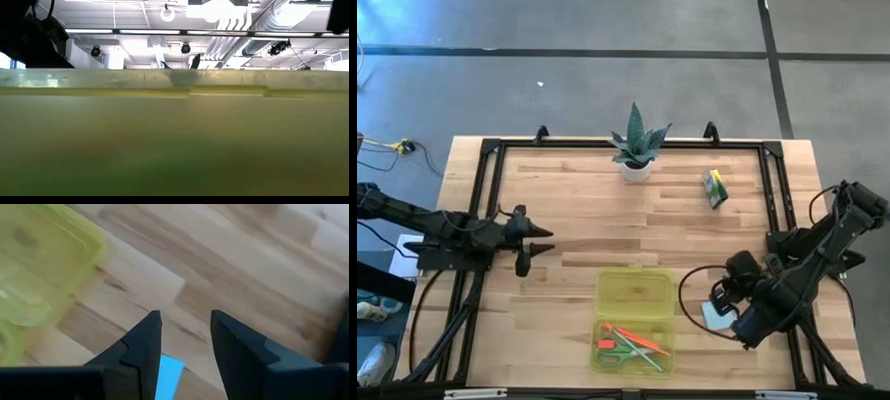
Q1. The light-blue notepad located at (x=167, y=377), left of the hand or right of it?
1. left 2. right
A1. 1.

Q2. Determine the axial distance between the fingertips and the light-blue notepad located at (x=167, y=377).
1. 217 mm 2. 441 mm 3. 107 mm 4. 53 mm
A2. 3.

Q3. How far should the fingers shift up or down, in the wrist frame, to be in line with the light-blue notepad located at (x=167, y=377)?
1. 137 mm down 2. 137 mm up
A3. 1.

